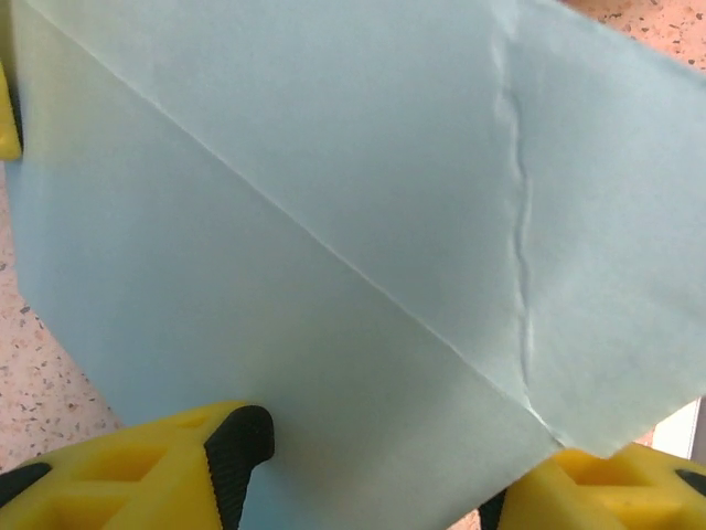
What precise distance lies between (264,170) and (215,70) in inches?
0.76

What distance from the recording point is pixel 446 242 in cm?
6.0

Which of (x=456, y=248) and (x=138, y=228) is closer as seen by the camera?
(x=456, y=248)

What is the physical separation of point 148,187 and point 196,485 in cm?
6.0

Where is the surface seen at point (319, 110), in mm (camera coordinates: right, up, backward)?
(-5, 24, -66)

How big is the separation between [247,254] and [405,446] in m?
0.04

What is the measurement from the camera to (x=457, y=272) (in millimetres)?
61

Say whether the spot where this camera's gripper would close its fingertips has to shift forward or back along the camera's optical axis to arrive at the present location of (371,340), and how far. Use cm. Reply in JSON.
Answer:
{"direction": "back", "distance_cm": 2.2}

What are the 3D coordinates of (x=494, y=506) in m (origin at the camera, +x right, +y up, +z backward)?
(0.026, -0.044, -0.077)

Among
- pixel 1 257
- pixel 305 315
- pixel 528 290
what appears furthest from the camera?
pixel 1 257

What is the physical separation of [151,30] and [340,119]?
0.04 meters

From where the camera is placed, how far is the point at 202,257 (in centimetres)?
8.9

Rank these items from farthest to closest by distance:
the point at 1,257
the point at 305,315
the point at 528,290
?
the point at 1,257 > the point at 305,315 > the point at 528,290

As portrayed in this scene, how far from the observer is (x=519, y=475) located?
0.211ft

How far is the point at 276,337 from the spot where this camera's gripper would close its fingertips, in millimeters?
28

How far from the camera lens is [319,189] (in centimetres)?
7.0

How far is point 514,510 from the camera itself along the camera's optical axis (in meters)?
0.07

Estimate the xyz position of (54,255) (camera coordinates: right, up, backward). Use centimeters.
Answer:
(-8.6, 0.3, -12.3)

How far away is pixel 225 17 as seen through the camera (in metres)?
0.07

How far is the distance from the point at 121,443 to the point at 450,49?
0.08 metres

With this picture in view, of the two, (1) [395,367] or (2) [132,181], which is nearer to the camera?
(1) [395,367]

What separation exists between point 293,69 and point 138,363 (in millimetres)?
89

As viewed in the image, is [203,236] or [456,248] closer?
[456,248]

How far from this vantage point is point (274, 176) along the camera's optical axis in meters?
0.07

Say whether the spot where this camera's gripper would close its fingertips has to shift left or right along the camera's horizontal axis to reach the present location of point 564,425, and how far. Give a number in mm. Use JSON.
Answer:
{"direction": "right", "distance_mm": 28}

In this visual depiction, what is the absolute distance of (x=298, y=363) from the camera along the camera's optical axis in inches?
3.21

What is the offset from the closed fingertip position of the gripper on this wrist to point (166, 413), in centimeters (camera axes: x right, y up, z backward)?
(-5.1, -0.5, -2.0)
